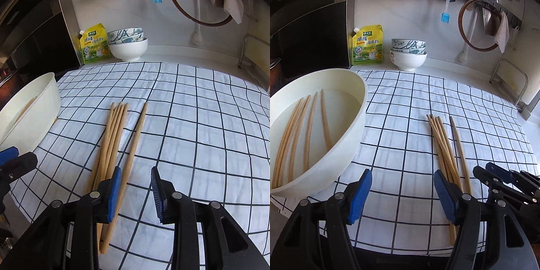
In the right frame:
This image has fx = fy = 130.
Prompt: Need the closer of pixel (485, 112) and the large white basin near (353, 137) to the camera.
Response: the large white basin near (353, 137)

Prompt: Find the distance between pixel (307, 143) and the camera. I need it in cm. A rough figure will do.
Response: 17 centimetres

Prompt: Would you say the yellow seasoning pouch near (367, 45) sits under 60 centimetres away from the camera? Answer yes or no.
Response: yes

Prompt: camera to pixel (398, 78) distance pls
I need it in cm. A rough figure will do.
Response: 36 centimetres

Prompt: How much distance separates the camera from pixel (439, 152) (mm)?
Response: 216 millimetres

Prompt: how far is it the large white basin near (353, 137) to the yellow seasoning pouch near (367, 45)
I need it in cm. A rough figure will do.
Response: 45 centimetres

